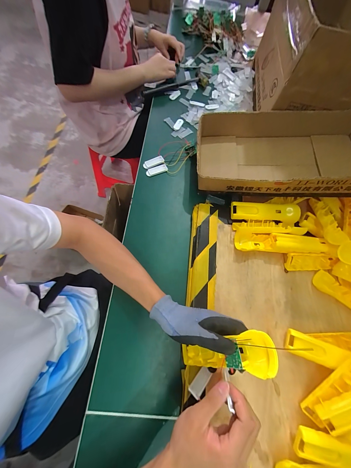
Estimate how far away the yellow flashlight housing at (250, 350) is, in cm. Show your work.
Endpoints: (182, 345), (278, 363)
True size ≈ 14.6 cm
Apparent size = sqrt((278 - 182)^2 + (363 - 345)^2) = 98 px
Focal length ≈ 190 px
Distance from the camera = focal length * true size / apparent size = 190 * 14.6 / 98 = 28.3 cm
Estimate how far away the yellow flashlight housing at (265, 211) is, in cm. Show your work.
Endpoints: (230, 211), (300, 214)
True size ≈ 17.0 cm
Apparent size = sqrt((300 - 230)^2 + (214 - 211)^2) = 70 px
Distance from the camera = focal length * true size / apparent size = 190 * 17.0 / 70 = 46.1 cm
